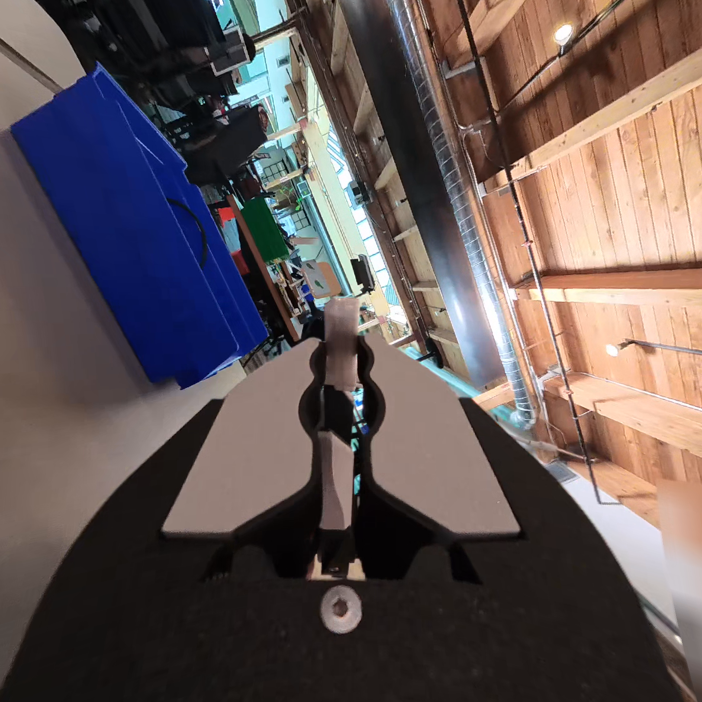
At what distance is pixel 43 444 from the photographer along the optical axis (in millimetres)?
212

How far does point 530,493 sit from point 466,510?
0.047 feet

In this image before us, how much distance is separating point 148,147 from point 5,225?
24.3 centimetres

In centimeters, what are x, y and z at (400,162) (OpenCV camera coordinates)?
(56.4, -217.7, 416.4)

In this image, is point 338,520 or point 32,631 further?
point 338,520

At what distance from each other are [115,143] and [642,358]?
418.9cm

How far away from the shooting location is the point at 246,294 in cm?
54.6

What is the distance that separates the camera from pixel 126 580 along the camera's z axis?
0.054 m

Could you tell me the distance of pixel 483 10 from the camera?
2.990 meters

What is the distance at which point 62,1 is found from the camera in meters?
2.354

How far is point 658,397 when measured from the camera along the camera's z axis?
3.291m

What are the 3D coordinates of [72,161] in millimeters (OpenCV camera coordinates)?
(-259, -175, 327)

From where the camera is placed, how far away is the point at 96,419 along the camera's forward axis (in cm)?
26.5

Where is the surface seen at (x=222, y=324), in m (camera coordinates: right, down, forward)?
(-0.128, -0.025, 0.346)

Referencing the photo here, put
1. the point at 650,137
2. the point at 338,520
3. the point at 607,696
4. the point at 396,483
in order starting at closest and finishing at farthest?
1. the point at 607,696
2. the point at 396,483
3. the point at 338,520
4. the point at 650,137

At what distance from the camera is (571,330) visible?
4.077 metres

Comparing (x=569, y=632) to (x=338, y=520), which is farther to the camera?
(x=338, y=520)

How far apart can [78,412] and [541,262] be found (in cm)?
466.7

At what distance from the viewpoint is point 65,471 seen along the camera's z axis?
0.218 m

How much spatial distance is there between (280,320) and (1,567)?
178.0cm

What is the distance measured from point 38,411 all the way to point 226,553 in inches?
9.53

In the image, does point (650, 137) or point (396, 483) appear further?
point (650, 137)

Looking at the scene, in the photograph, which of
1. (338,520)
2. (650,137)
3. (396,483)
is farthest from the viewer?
(650,137)
